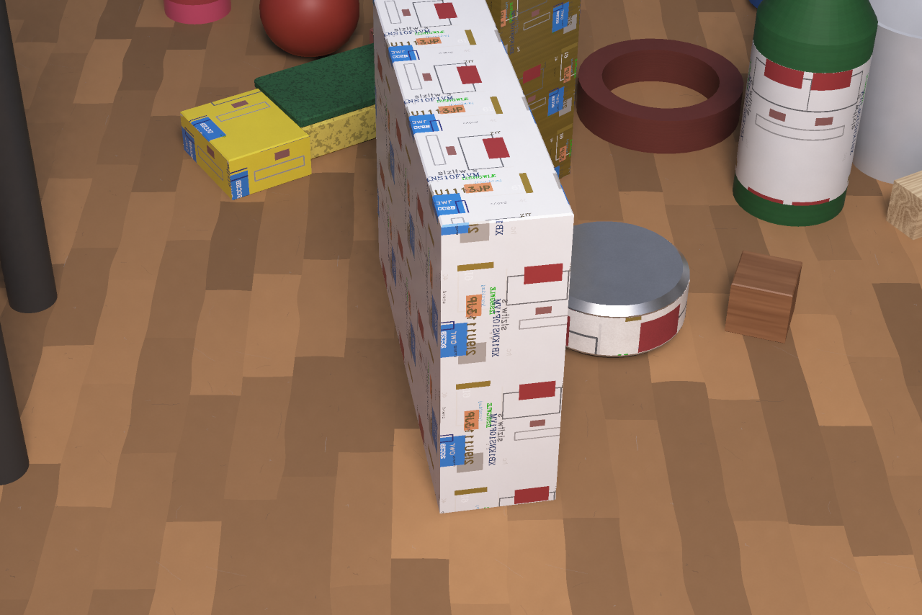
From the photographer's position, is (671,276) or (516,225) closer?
(516,225)

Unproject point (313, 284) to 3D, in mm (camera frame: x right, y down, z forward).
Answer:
(-83, -13, 911)

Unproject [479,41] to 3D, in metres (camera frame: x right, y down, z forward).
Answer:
(0.009, -0.130, 0.792)

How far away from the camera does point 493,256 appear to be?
68.2 centimetres

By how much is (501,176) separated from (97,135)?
422 millimetres

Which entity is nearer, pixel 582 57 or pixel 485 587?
pixel 485 587

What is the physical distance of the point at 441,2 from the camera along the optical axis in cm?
82.4

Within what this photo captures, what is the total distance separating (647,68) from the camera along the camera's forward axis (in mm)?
1090

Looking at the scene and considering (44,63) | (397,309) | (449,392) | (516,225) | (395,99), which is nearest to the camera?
(516,225)

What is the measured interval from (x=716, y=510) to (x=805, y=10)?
11.48 inches

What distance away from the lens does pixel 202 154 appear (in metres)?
0.995

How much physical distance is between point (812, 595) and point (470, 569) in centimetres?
15.4

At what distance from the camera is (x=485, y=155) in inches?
27.98

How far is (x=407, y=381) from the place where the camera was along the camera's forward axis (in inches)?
33.32

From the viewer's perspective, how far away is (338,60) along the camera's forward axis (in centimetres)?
105.0

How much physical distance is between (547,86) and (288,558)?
1.120ft

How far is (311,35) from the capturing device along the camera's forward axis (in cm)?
108.2

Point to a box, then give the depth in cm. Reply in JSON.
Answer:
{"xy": [471, 252], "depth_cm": 67.8}
